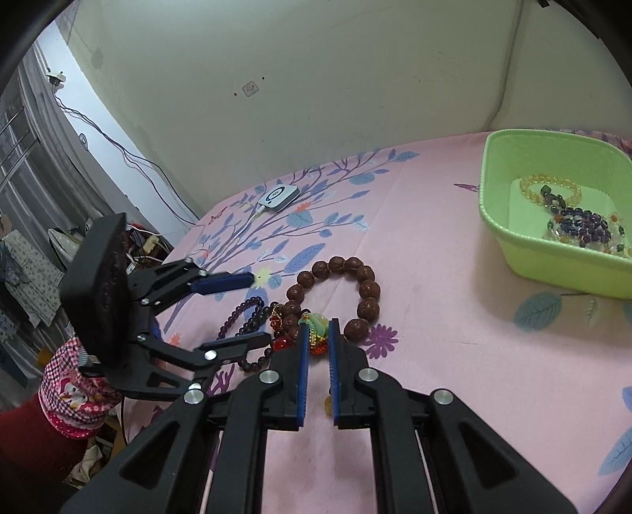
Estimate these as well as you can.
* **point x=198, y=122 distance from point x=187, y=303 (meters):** 0.422
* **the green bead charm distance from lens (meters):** 0.133
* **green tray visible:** YES
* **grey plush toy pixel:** no grey plush toy in view
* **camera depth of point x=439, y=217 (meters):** 0.210
